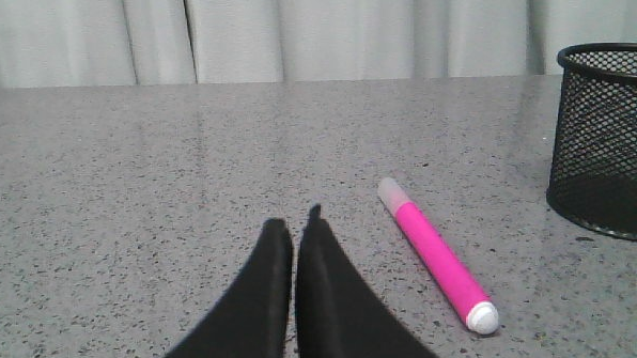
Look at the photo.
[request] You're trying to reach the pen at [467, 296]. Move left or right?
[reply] Right.
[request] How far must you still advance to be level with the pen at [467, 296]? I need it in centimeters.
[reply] 9.8 cm.
